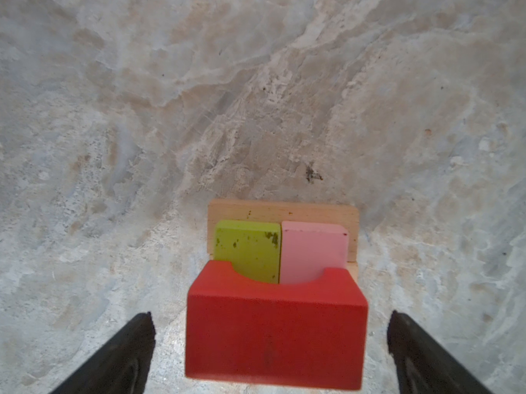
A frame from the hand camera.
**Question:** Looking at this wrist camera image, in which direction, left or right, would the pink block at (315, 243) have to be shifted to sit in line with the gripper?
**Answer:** left

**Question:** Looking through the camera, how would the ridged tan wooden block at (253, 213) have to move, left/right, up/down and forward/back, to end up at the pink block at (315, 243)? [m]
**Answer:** 0.028 meters right, 0.011 meters down, 0.015 meters back

